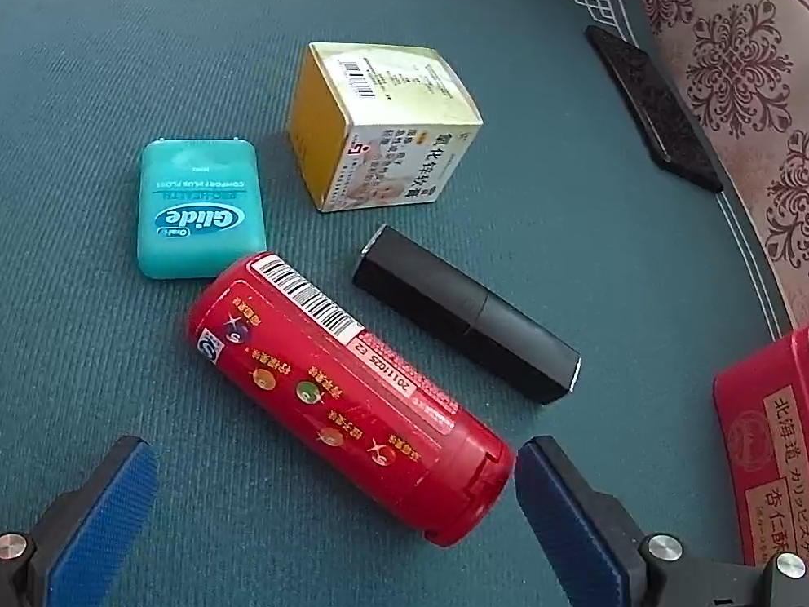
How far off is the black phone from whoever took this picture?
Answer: Maybe 282 millimetres.
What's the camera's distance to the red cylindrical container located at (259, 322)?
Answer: It's 123 millimetres away.
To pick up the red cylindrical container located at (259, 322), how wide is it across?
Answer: 32 millimetres or so.
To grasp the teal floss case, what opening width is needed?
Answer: Approximately 38 millimetres.
